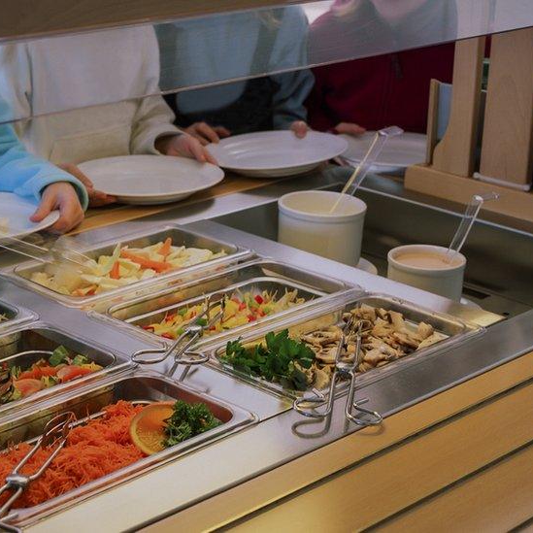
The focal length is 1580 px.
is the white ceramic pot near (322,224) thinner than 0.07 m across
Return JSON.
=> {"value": false}
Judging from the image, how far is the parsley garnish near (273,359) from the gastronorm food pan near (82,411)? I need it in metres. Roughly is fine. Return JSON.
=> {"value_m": 0.2}
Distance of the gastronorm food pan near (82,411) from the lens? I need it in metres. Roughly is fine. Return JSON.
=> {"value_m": 1.7}
